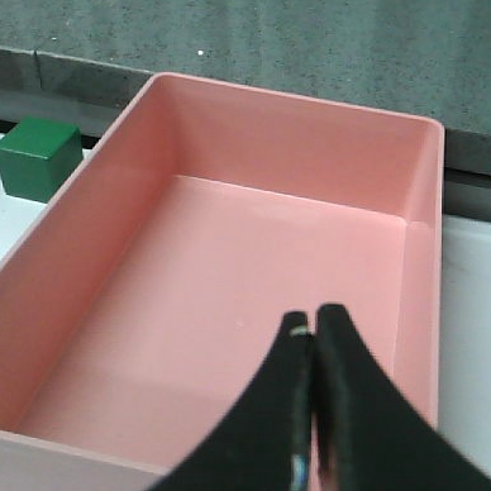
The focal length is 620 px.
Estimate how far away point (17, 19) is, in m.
0.567
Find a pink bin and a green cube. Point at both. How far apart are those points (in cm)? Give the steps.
Pink bin: at (229, 206), depth: about 53.8 cm
Green cube: at (38, 155), depth: about 49.9 cm
Gap in the image plane: about 15.3 cm
Depth gap = 53.8 - 49.9 = 3.9 cm
Straight-line distance = sqrt(gap in the image plane^2 + depth gap^2) = sqrt(15.3^2 + 3.9^2) = 15.8 cm
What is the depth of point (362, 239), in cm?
52.4
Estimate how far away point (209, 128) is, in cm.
52.8
